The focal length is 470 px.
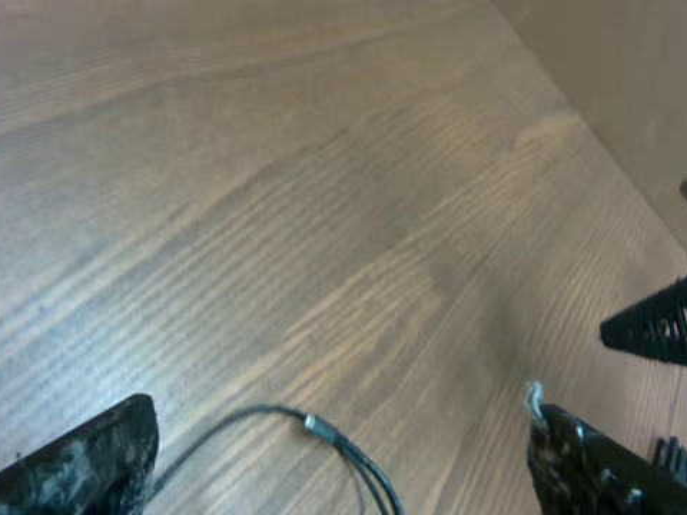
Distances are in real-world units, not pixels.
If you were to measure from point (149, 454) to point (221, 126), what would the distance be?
333 mm

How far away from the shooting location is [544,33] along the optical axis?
0.757 metres

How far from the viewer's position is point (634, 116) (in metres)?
0.731

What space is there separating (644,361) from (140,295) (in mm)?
585

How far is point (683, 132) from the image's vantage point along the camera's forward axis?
0.701 metres

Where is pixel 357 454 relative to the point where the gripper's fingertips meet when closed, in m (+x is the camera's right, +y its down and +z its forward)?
(0.009, 0.105, 0.231)

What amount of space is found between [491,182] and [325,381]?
34.0 cm

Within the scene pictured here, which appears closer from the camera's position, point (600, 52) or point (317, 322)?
point (317, 322)

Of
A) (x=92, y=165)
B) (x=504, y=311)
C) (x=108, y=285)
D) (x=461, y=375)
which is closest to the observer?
(x=108, y=285)

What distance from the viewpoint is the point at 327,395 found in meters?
0.337

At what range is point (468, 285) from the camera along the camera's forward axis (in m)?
0.463

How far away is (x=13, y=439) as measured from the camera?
0.783 feet

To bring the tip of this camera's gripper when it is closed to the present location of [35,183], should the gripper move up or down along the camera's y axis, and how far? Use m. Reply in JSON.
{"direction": "up", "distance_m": 0.080}

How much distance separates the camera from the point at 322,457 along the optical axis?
31.7 centimetres

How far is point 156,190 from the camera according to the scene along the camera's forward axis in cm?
33.4

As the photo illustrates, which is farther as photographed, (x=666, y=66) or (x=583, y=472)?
(x=666, y=66)

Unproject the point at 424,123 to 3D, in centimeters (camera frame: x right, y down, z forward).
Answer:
(9.4, -15.4, 53.5)

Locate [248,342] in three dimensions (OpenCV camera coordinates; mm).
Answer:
(-66, 59, 323)

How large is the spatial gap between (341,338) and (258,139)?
0.600 ft

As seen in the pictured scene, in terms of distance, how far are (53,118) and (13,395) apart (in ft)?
0.603

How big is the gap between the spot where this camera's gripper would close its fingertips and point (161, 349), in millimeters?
229

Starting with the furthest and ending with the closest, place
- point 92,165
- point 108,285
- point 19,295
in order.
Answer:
point 92,165 > point 108,285 > point 19,295

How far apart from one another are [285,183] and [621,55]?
62.2 centimetres

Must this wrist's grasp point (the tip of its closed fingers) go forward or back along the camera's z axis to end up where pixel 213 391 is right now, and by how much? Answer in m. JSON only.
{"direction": "forward", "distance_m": 0.203}

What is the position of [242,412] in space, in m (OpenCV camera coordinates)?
(-0.065, 0.101, 0.302)

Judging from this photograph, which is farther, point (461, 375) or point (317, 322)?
point (461, 375)

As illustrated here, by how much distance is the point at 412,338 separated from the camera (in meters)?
0.399
